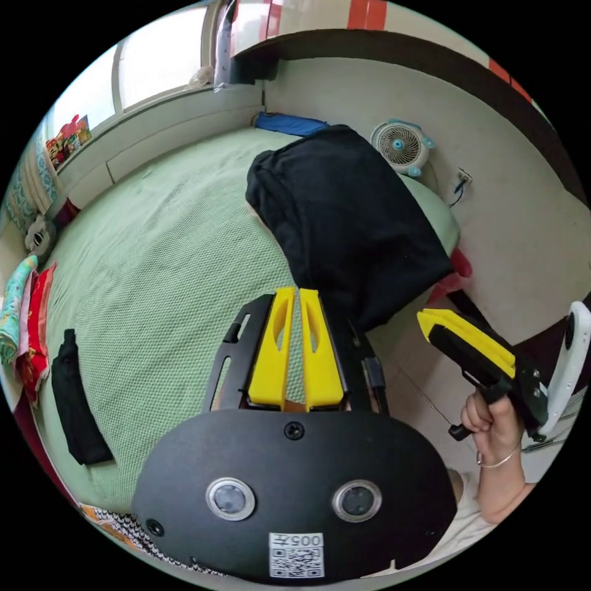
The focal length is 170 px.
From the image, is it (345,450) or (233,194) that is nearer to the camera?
(345,450)

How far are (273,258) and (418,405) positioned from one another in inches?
38.10

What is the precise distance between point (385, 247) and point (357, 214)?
0.058m

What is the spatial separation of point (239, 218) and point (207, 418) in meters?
0.445

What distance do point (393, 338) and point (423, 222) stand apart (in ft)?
0.746

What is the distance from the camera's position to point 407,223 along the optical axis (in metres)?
0.221

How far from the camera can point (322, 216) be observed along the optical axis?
212 millimetres

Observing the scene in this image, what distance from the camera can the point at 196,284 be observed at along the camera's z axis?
12.43 inches

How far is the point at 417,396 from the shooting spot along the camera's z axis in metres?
0.688

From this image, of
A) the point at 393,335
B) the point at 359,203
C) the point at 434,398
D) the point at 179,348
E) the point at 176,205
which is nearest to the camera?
the point at 359,203

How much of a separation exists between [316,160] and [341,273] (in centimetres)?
21.7

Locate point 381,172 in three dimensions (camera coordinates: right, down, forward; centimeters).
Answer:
(15.0, -23.1, 24.1)

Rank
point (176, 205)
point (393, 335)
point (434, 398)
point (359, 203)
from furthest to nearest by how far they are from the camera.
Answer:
point (434, 398) → point (176, 205) → point (393, 335) → point (359, 203)

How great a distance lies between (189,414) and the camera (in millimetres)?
219

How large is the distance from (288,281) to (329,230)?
142 millimetres

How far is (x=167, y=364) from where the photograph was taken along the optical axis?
0.827 ft

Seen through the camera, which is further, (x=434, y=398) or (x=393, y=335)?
(x=434, y=398)

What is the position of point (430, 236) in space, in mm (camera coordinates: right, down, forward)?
(216, -107, 225)

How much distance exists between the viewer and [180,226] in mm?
387

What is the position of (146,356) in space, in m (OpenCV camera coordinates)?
(-0.292, 0.107, 0.249)

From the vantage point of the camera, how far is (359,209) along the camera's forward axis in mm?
214

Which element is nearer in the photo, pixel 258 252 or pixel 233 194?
pixel 258 252

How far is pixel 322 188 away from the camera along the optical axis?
22.4 cm
